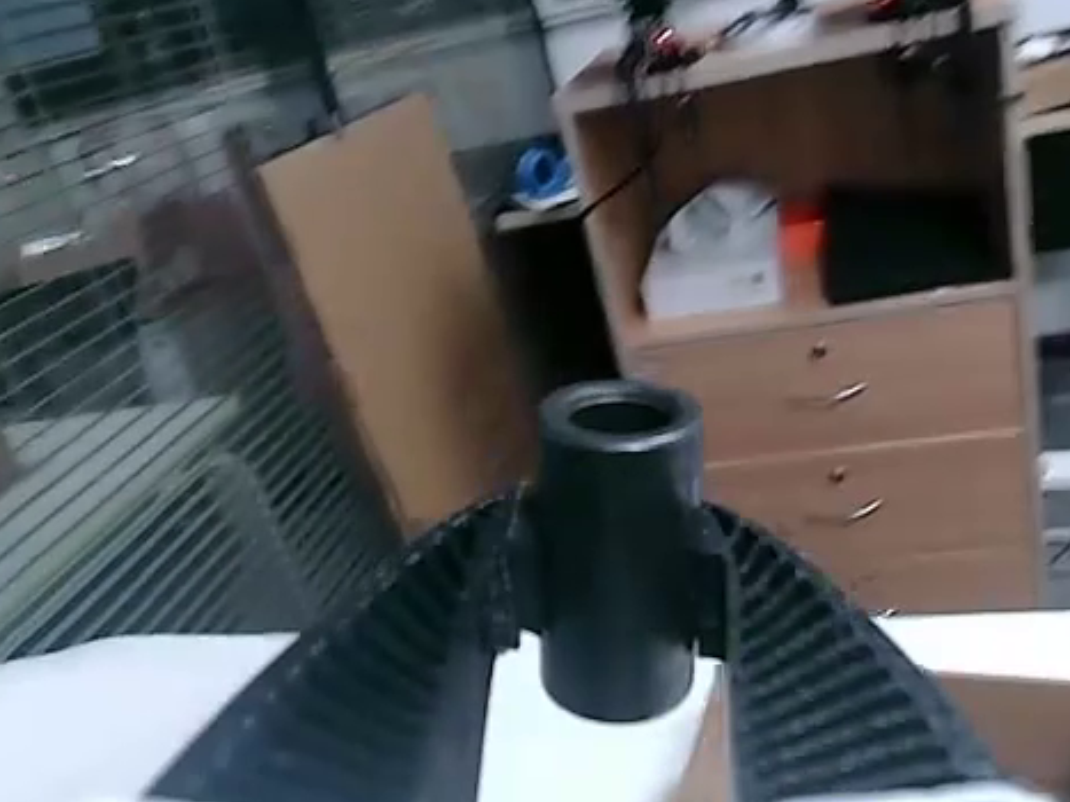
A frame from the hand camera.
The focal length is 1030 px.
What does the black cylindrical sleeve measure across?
1.9 centimetres
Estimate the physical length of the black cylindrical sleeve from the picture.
4.6 centimetres
